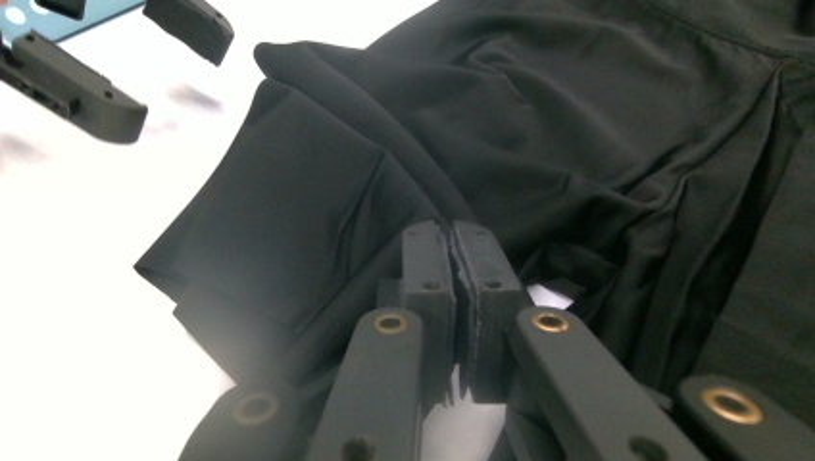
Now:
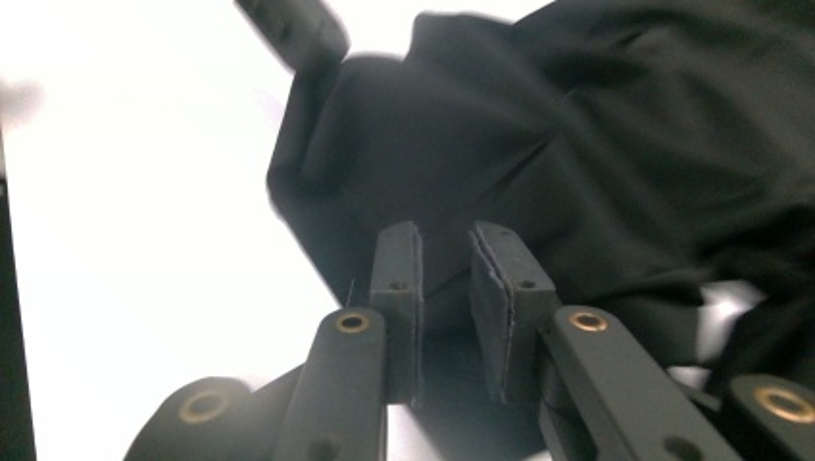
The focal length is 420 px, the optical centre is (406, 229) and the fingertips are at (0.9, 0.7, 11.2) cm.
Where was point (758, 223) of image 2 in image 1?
[562, 219]
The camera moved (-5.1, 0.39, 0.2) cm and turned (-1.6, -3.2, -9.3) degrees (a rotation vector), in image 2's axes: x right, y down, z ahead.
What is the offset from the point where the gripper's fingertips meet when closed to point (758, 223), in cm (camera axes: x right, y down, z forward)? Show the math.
Match in image 1: (562, 219)
Lens distortion: small
Without the rotation = (562, 219) rotated by (1.6, 3.2, 9.3) degrees = (590, 235)
Parallax in x = 590 - 758 = -168 px
Pixels from centre = 590 - 406 = 184 px
Depth = (focal length * move right - pixels from centre * move ahead) / parallax = (420 * (-5.1) - 184 * 0.2) / (-168) = (-2142 - 36.8) / (-168) = -2178.8 / (-168) = 13.0 cm
Right of the camera = (x - centre x) * depth / focal length = (758 - 406) * 13.0 / 420 = 10.9 cm
Down from the camera = (y - centre y) * depth / focal length = (223 - 229) * 13.0 / 420 = -0.2 cm
From the fingertips = (right, down, depth) - fingertips = (10.9, -0.2, 13.0) - (0.9, 0.7, 11.2) = (10.0, -0.9, 1.8) cm
Between the fingers? no
